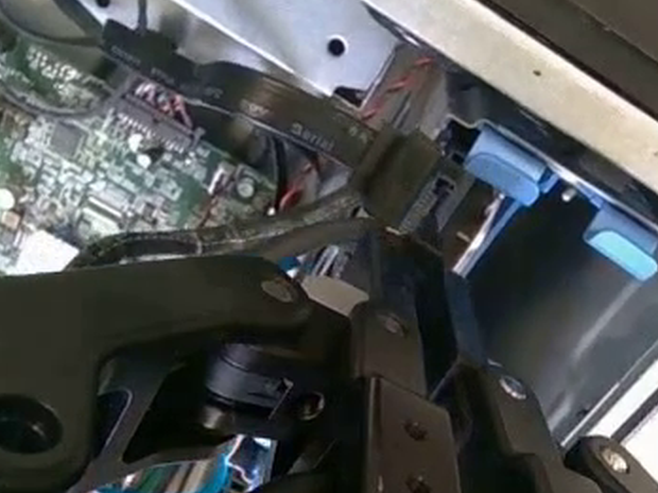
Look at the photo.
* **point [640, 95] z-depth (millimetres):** 137
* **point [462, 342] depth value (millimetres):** 133
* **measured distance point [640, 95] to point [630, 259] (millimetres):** 38
